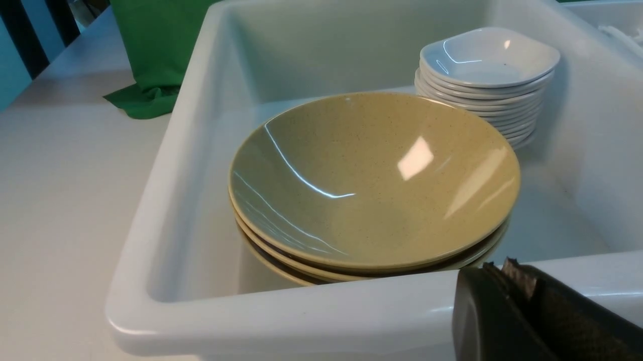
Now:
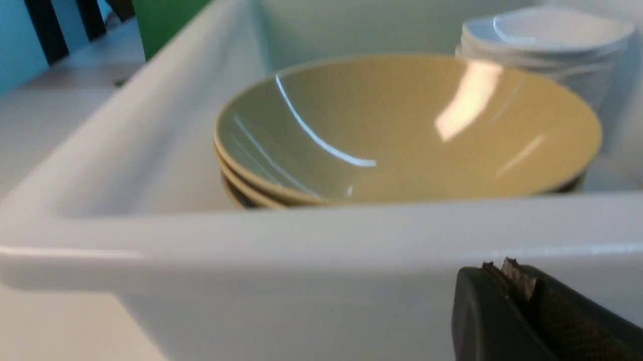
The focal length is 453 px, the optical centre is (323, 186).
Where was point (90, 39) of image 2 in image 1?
[65, 40]
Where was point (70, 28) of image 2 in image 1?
[45, 34]
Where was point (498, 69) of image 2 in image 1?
[448, 109]
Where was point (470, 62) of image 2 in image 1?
[426, 101]
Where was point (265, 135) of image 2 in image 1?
[264, 179]
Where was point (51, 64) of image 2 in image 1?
[34, 77]
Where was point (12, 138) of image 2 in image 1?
[20, 164]
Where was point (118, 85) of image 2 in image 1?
[109, 99]
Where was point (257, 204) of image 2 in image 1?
[271, 258]
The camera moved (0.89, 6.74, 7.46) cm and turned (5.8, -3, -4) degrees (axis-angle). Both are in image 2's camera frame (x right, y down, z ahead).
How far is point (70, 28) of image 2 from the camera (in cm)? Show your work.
Same point in image 1: (45, 34)
Lens distortion: small
Without the rotation = (45, 34) rotated by (-5.8, 3, 4) degrees = (93, 70)
Shift in y = 70 - 28 = 42 px
Pixels from centre = 70 - 186 = -116 px
Depth = (focal length × move down - pixels from centre × move ahead) / shift = (453 × 6.74 - (-116) × 7.46) / 42 = (3053.22 - (-865.36)) / 42 = 3918.58 / 42 = 93.3 cm
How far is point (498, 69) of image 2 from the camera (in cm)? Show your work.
Same point in image 1: (448, 109)
Lens distortion: small
Without the rotation = (448, 109) rotated by (-5.8, 3, 4) degrees = (476, 164)
Shift in y = 164 - 69 = 95 px
Pixels from centre = 164 - 186 = -22 px
Depth = (focal length × move down - pixels from centre × move ahead) / shift = (453 × 6.74 - (-22) × 7.46) / 95 = (3053.22 - (-164.12)) / 95 = 3217.34 / 95 = 33.9 cm
